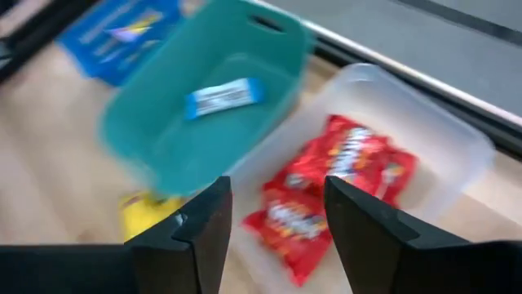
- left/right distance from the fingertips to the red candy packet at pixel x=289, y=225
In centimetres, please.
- 1.6 cm to the right
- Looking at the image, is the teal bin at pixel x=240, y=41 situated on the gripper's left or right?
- Left
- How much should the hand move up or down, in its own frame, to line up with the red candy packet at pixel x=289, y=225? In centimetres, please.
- 9.2 cm down
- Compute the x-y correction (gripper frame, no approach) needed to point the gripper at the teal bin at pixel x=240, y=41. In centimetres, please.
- 3.4 cm to the left, then 6.1 cm up
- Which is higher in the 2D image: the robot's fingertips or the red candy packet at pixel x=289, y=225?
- The robot's fingertips
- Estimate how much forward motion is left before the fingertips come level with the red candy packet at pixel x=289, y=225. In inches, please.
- 3.9 in
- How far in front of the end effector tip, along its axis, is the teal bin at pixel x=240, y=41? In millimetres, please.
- 255 mm
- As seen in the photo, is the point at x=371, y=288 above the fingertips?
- No
